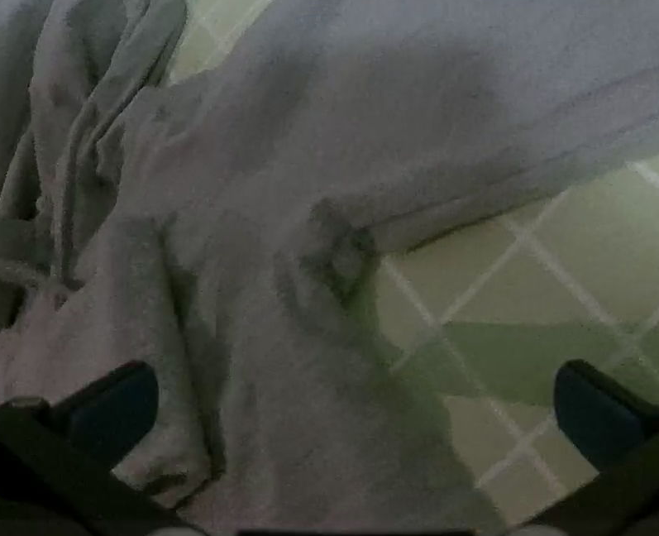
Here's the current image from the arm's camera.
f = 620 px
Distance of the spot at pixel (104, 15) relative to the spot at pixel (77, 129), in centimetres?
8.1 cm
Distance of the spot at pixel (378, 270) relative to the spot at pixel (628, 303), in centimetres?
8.6 cm
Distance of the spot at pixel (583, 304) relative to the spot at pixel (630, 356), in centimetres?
2.0 cm
